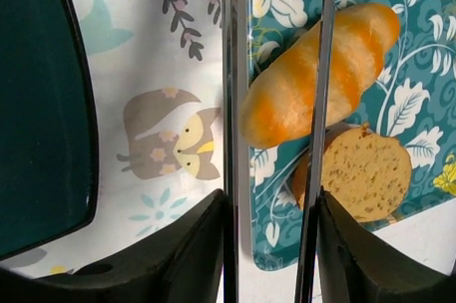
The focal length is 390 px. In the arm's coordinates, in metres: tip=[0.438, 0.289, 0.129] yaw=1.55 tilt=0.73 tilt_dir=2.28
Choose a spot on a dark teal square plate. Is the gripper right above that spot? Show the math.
Dark teal square plate: pixel (33, 151)
Where the gripper would land: (175, 116)
Gap right in the picture ≈ -0.074 m
Gap up in the picture ≈ 0.001 m
Picture right, in the arm's axes = (cos(yaw), sin(yaw)) = (cos(1.55), sin(1.55)) = (0.021, 1.000)
Picture up, in the arm's axes = (-sin(yaw), cos(yaw)) = (-1.000, 0.021)
Move = gap right × picture right + gap up × picture up = -0.074 × (0.021, 1.000) + 0.001 × (-1.000, 0.021) = (-0.003, -0.074) m
Goal = tip + move = (0.438, 0.289) + (-0.003, -0.074) = (0.435, 0.215) m
Distance to move = √((-0.003)² + (-0.074)²) = 0.074 m
Lined up (within 0.02 m)? 0.074 ≥ 0.02, so no
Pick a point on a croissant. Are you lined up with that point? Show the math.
Croissant: pixel (277, 107)
Where the gripper would land: (175, 116)
Gap right in the picture ≈ 0.045 m
Gap up in the picture ≈ 0.010 m
Picture right, in the arm's axes = (cos(yaw), sin(yaw)) = (cos(1.55), sin(1.55)) = (0.021, 1.000)
Picture up, in the arm's axes = (-sin(yaw), cos(yaw)) = (-1.000, 0.021)
Move = gap right × picture right + gap up × picture up = 0.045 × (0.021, 1.000) + 0.010 × (-1.000, 0.021) = (-0.009, 0.045) m
Goal = tip + move = (0.438, 0.289) + (-0.009, 0.045) = (0.429, 0.334) m
Distance to move = √((-0.009)² + 0.045²) = 0.046 m
Lined up (within 0.02 m)? 0.046 ≥ 0.02, so no
